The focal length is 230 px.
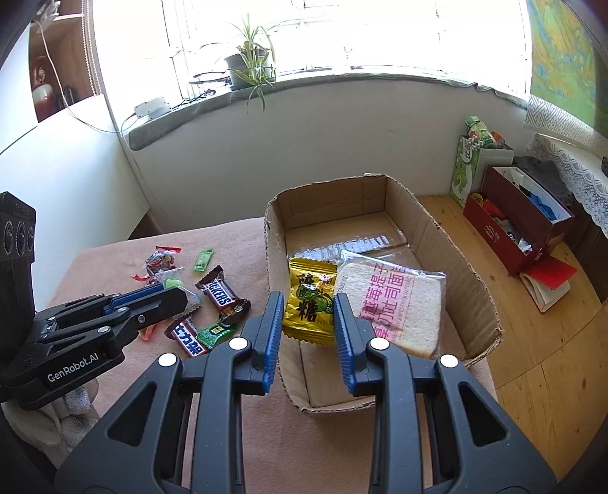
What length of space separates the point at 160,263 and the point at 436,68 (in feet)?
5.572

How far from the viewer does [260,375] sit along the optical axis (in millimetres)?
67

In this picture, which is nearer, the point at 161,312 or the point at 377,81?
the point at 161,312

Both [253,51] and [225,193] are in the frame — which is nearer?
[253,51]

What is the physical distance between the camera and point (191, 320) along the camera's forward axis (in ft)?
0.791

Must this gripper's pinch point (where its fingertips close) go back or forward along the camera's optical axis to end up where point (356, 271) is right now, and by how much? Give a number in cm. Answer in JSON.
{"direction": "forward", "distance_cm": 7.7}

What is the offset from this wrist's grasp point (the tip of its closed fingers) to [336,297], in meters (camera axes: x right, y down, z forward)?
(0.015, -0.008, -0.014)

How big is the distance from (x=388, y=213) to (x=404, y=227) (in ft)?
0.149

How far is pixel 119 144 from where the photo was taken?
1.954 feet

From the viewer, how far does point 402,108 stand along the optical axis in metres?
0.580

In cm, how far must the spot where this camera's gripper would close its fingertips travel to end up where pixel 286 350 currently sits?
6.3

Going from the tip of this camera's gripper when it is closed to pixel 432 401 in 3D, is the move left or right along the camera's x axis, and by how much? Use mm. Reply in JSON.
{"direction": "right", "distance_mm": 42}

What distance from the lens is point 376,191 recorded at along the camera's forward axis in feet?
1.040

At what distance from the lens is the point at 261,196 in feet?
2.552

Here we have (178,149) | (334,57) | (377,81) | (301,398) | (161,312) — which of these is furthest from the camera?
(334,57)

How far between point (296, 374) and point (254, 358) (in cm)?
11.4

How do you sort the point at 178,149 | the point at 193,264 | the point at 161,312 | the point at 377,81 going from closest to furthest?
1. the point at 161,312
2. the point at 193,264
3. the point at 377,81
4. the point at 178,149

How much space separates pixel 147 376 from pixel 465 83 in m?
0.897

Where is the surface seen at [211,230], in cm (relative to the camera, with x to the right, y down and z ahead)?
(-16.0, -1.6, 37.9)

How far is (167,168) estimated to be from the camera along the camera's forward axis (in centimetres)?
68.6

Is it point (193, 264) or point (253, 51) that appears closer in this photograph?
point (193, 264)

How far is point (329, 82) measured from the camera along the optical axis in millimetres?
540

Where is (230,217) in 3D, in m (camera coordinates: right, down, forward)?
(-0.274, -0.083, 0.830)

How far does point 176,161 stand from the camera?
0.671 metres

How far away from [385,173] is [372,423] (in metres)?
0.731

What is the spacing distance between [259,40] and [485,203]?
839mm

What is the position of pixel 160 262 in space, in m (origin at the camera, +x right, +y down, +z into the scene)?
(-0.216, 0.034, 0.299)
